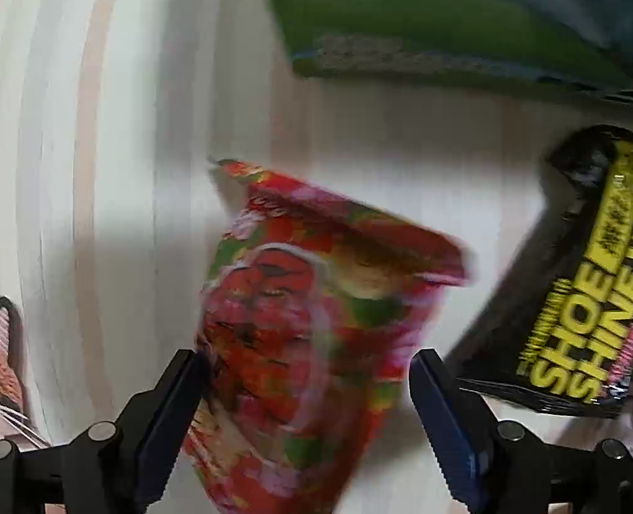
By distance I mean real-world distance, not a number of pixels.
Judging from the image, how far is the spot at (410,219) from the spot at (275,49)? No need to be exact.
It comes to 7 cm.

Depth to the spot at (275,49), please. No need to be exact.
Around 11 cm.

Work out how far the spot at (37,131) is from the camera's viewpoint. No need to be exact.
That's 12 cm.

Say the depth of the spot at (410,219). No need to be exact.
Its depth is about 11 cm.

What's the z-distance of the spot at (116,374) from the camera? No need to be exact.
12 cm from the camera.

